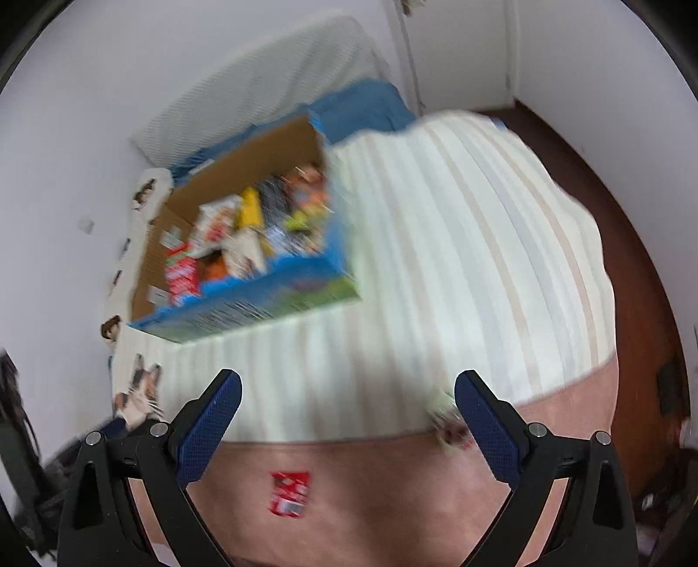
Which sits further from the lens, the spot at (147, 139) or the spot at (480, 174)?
spot at (147, 139)
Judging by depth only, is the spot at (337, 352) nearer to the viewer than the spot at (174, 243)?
Yes
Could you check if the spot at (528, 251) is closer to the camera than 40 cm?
Yes
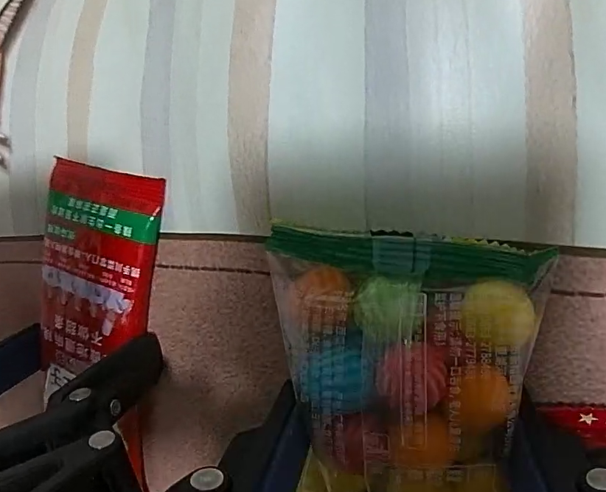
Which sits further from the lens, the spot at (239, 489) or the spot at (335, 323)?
spot at (335, 323)
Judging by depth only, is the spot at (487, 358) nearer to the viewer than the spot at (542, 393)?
Yes
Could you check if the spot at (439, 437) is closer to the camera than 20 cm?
Yes
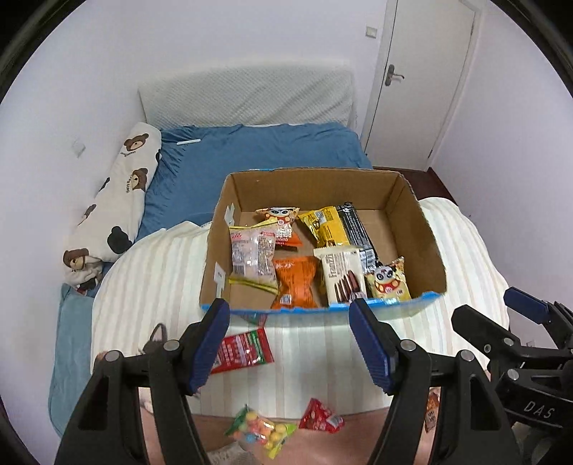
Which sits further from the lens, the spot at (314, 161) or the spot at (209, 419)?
spot at (314, 161)
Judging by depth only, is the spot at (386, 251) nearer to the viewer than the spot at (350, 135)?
Yes
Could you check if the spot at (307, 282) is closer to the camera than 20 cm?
No
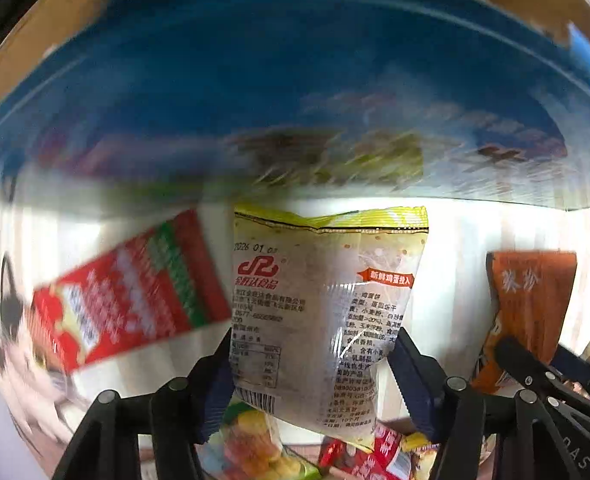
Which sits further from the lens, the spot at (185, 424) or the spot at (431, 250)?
spot at (431, 250)
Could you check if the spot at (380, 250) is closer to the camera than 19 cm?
Yes
